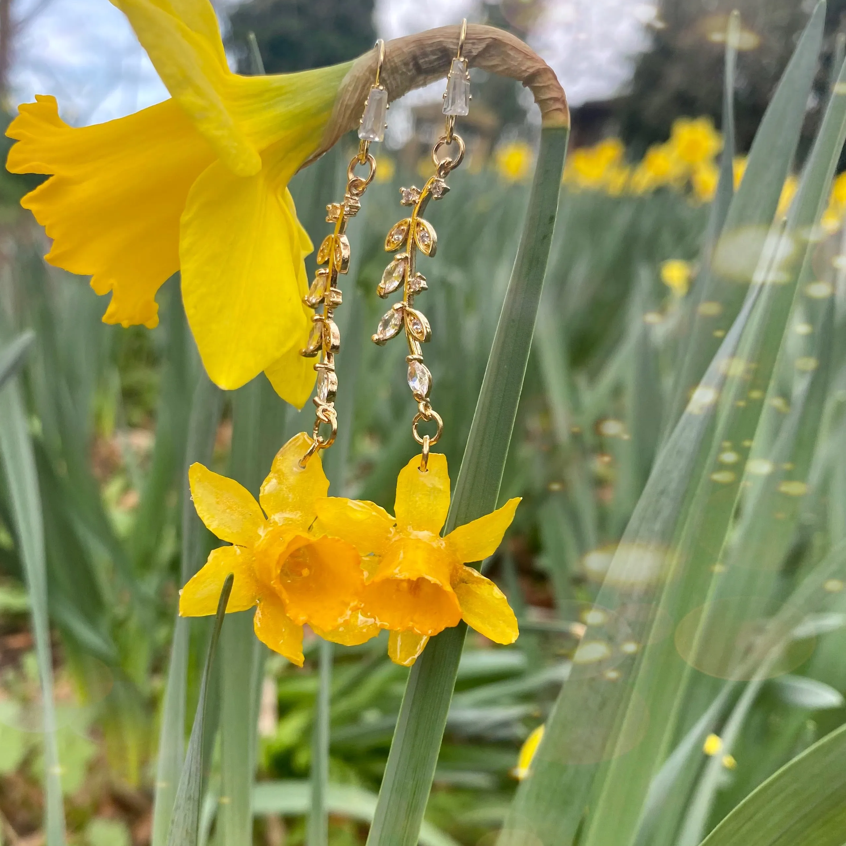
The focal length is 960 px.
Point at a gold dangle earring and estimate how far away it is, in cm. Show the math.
Position in the image: (428, 245)
Endpoints: (424, 468), (464, 18)
Size in the image = sqrt((464 - 424)^2 + (468 - 18)^2) = 452 px
Actual size ≈ 7.1 cm
Depth = focal length * actual size / size in the image = 960 * 7.1 / 452 = 15.1 cm
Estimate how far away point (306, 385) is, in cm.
16.0
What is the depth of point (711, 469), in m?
0.184
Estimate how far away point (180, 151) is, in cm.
14.2
